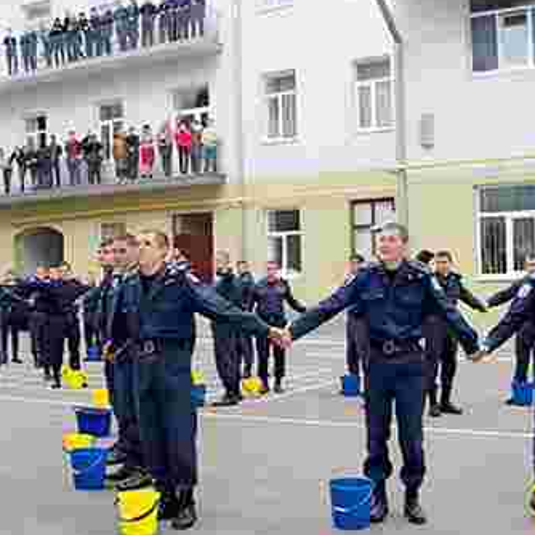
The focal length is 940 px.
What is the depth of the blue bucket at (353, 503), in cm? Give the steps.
Opposite edges: (350, 475), (350, 530)
Actual size ~ 37.0 cm
Apparent size = 530 - 475 = 55 px
Distance from the camera = focal length * actual size / apparent size = 940 * 37.0 / 55 = 632.4 cm
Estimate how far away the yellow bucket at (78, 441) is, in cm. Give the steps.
Opposite edges: (62, 442), (96, 439)
Actual size ~ 31.8 cm
Apparent size = sqrt((96 - 62)**2 + (442 - 439)**2) = 34 px
Distance from the camera = focal length * actual size / apparent size = 940 * 31.8 / 34 = 879.2 cm
